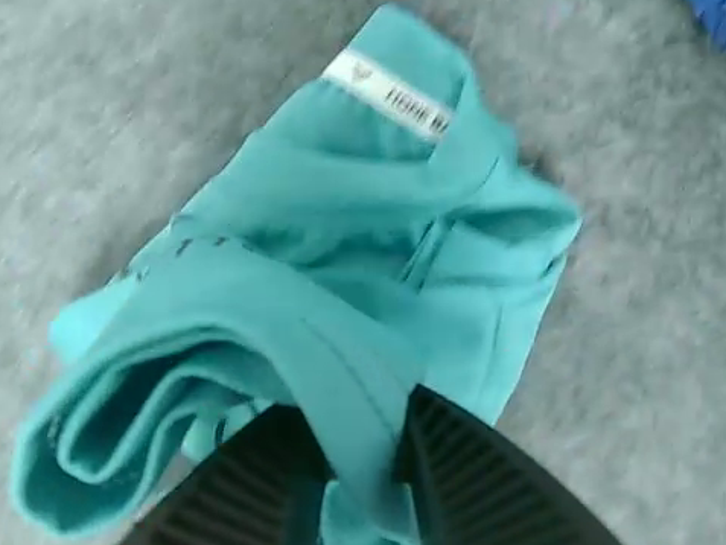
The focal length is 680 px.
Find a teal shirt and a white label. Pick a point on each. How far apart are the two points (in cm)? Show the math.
Teal shirt: pixel (373, 253), depth ≈ 18.9 cm
White label: pixel (353, 70), depth ≈ 20.2 cm
Difference in the image plane ≈ 5.4 cm
Depth difference = 20.2 - 18.9 = 1.3 cm
Total distance = √(difference in the image plane² + depth difference²) = √(5.4² + 1.3²) = 5.6 cm
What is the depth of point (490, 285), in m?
0.189
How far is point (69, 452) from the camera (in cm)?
13.2
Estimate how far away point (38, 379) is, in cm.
23.4
